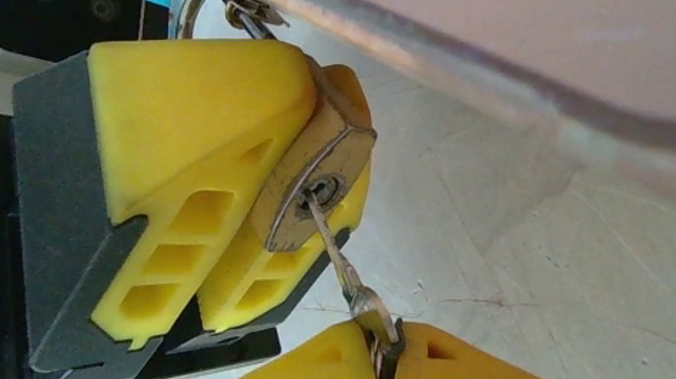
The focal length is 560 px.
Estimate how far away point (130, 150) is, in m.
0.09
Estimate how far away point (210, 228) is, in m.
0.10
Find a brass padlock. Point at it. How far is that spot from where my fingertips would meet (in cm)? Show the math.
Where the fingertips would meet: pixel (384, 359), depth ≈ 9.3 cm
Brass padlock: pixel (327, 157), depth ≈ 9.6 cm
Ahead = object depth − fingertip depth = 9.6 − 9.3 = 0.3 cm
Right of the fingertips ≈ -1.0 cm
Down from the fingertips ≈ -3.4 cm
Total distance = √(ahead² + right² + down²) = √(0.3² + (-1.0)² + (-3.4)²) = 3.6 cm
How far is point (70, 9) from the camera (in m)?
0.16
